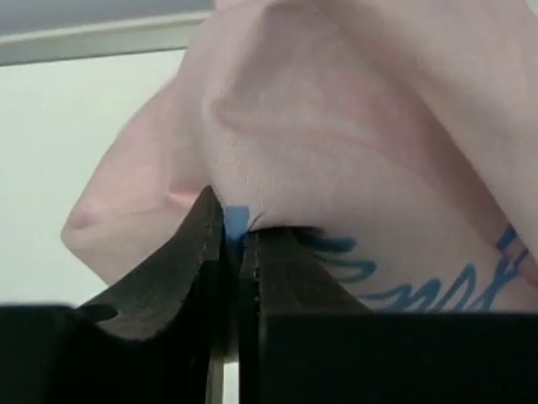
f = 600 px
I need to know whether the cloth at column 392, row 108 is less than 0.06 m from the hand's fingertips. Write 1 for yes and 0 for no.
1
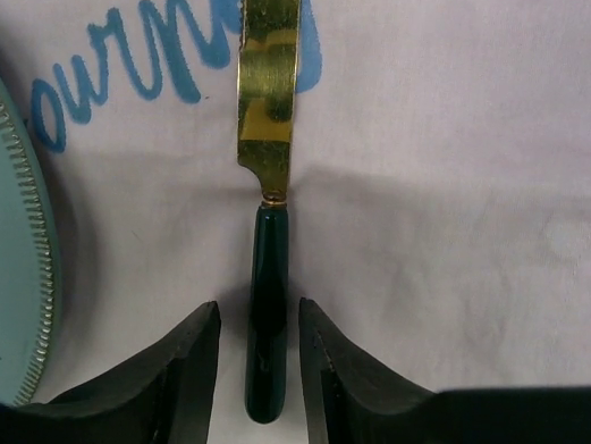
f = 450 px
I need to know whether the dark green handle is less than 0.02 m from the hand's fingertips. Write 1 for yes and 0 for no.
1
